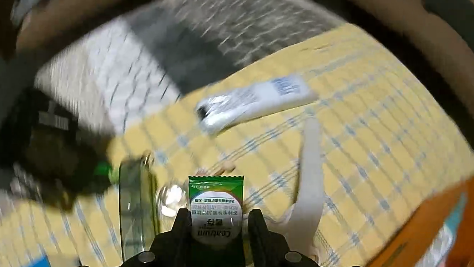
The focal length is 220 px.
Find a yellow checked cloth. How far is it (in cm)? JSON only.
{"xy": [391, 149], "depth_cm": 21.6}
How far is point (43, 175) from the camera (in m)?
0.182
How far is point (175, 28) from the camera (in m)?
0.354
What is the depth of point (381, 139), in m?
0.224
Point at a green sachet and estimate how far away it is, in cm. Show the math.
Position in the image: (216, 245)
Edge pixels: (192, 223), (241, 223)
Span in the image = 241 - 192 = 49 px
Physical span ≈ 2.7 cm
Depth = focal length · physical span / span in the image = 220 · 2.7 / 49 = 12.1 cm
